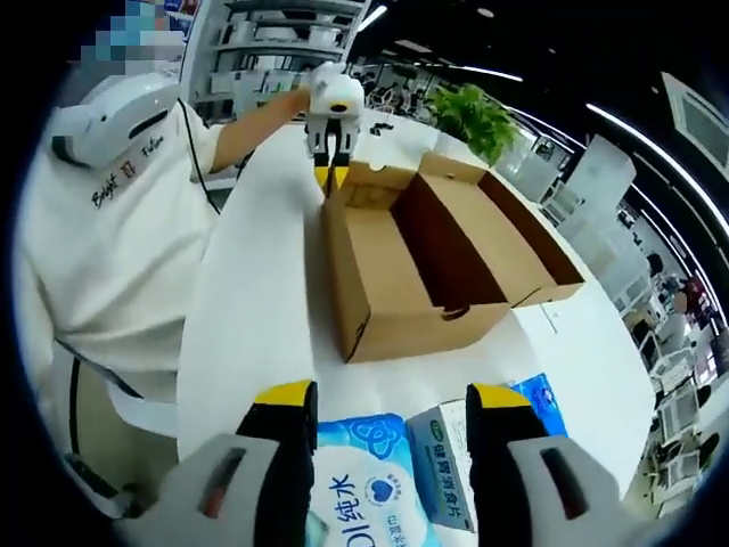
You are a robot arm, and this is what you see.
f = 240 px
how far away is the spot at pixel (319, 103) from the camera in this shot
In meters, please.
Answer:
0.252m.
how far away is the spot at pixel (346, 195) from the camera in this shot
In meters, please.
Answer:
0.396m.
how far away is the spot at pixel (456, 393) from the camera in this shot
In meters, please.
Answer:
0.239m.
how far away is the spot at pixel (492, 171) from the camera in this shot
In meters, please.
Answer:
1.174m.
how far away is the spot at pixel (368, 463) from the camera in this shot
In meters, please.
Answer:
0.119m.
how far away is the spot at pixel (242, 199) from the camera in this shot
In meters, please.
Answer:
0.346m.
